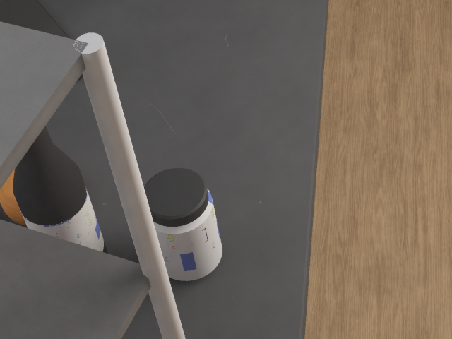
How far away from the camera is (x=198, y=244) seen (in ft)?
3.361

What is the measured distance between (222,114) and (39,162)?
0.994 feet

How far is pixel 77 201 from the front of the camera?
0.979 m

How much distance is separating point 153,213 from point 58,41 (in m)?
0.379

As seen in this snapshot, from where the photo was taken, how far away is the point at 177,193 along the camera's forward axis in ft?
3.307

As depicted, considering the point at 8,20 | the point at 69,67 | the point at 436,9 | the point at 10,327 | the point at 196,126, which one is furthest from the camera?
the point at 436,9

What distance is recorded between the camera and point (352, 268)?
78.38 inches

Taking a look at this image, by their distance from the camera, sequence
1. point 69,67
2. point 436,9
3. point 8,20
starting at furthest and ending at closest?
point 436,9 > point 8,20 > point 69,67

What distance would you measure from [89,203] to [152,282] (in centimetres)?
22.5

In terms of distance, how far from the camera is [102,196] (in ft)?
3.758

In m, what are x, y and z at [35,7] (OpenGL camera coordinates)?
(-0.221, 0.188, -1.327)

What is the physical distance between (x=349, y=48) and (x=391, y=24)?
11.0cm

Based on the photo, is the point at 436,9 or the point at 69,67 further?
the point at 436,9

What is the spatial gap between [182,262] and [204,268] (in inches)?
1.01

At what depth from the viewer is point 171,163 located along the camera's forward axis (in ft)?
3.815

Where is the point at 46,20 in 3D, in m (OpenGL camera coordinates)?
(-0.206, 0.171, -1.311)

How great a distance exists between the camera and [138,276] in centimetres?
79.5

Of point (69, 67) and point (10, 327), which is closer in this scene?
point (69, 67)

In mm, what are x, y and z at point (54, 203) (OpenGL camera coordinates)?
(-144, -29, -963)

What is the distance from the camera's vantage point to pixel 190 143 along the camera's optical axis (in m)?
1.177

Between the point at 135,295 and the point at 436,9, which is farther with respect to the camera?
the point at 436,9

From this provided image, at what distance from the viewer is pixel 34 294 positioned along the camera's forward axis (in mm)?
796

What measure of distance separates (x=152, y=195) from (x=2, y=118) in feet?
1.355
